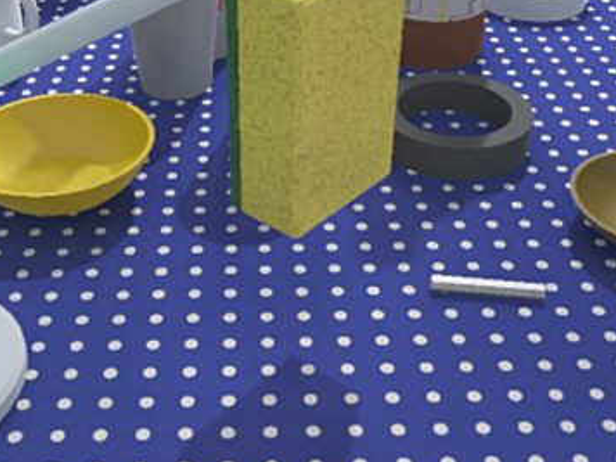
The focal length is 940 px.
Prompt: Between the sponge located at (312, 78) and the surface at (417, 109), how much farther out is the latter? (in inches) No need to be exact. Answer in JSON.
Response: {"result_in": 11}

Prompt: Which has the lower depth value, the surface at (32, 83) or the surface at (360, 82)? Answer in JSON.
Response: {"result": "surface at (360, 82)"}

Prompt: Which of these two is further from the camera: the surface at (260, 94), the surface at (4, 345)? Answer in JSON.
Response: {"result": "surface at (4, 345)"}

